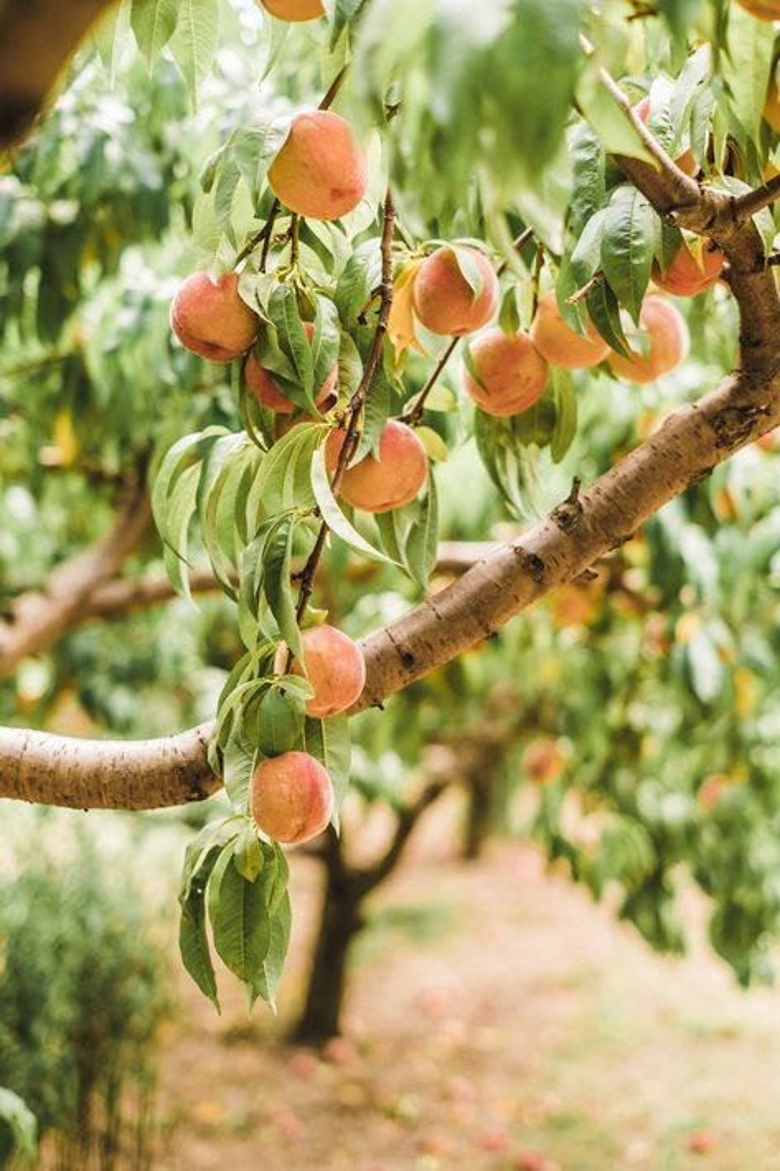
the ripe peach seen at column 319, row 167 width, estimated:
7 cm
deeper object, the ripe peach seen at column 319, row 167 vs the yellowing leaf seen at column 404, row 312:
the yellowing leaf
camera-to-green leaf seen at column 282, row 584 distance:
110 cm
